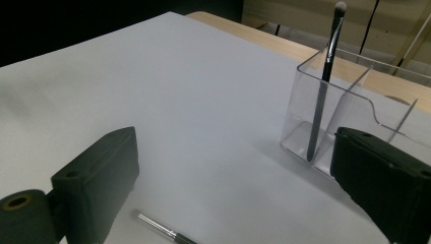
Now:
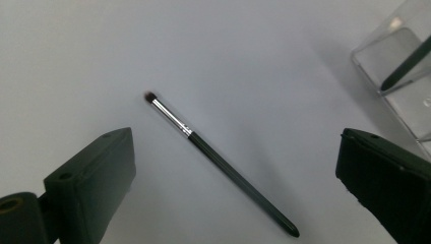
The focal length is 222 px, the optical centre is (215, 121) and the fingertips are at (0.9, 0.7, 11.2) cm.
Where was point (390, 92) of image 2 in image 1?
[315, 160]
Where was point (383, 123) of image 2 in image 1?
[321, 184]
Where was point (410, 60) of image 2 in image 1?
[313, 135]
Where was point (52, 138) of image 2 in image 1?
out of view
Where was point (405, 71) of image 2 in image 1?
[314, 143]
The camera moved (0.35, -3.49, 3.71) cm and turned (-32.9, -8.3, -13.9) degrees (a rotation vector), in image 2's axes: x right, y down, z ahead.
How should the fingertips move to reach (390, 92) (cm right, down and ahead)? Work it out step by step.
Same point in image 1: (315, 160)
Lens distortion: small
With the camera's turn undone = (315, 160) rotated by (32.9, 8.3, 13.9) degrees = (364, 58)
Parallax in y = 58 - 92 = -34 px
Pixels from centre = 58 - 121 = -63 px
Depth = (focal length × move down - pixels from centre × move ahead) / parallax = (222 × (-3.49) - (-63) × 3.71) / (-34) = (-774.78 - (-233.73)) / (-34) = -541.05 / (-34) = 15.9 cm
Right of the camera ≈ 12.8 cm
Down from the camera ≈ -2.1 cm
Offset = (right, down, depth) - fingertips = (12.8, -2.1, 15.9) - (0.9, 0.7, 11.2) = (11.9, -2.8, 4.7) cm
Between the fingers? no
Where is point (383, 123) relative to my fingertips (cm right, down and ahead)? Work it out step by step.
Same point in image 1: (321, 184)
Lens distortion: small
With the camera's turn undone = (321, 184) rotated by (32.9, 8.3, 13.9) degrees = (356, 84)
Parallax in y = 84 - 123 = -39 px
Pixels from centre = 84 - 121 = -37 px
Depth = (focal length × move down - pixels from centre × move ahead) / parallax = (222 × (-3.49) - (-37) × 3.71) / (-39) = (-774.78 - (-137.27)) / (-39) = -637.51 / (-39) = 16.3 cm
Right of the camera ≈ 12.5 cm
Down from the camera ≈ 0.2 cm
Offset = (right, down, depth) - fingertips = (12.5, 0.2, 16.3) - (0.9, 0.7, 11.2) = (11.6, -0.5, 5.1) cm
Between the fingers? no
